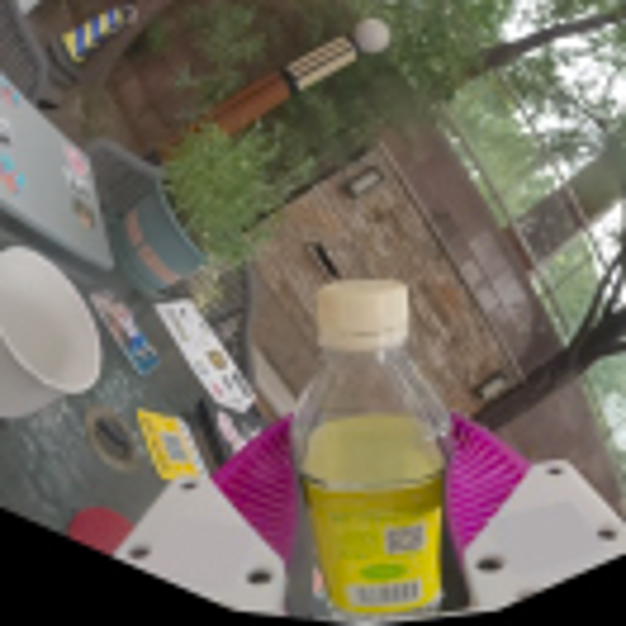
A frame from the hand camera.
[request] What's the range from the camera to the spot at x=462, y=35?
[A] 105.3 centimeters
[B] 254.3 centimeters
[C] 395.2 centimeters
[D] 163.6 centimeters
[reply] B
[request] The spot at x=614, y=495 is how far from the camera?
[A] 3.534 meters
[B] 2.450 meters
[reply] A
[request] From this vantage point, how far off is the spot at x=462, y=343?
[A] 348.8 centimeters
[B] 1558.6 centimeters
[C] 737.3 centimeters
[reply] A
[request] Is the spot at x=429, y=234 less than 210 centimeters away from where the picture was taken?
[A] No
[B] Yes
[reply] A
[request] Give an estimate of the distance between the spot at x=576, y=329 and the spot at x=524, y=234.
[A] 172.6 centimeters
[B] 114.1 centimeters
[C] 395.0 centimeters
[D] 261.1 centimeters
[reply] B
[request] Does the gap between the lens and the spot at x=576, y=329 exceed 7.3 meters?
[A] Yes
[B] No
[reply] B
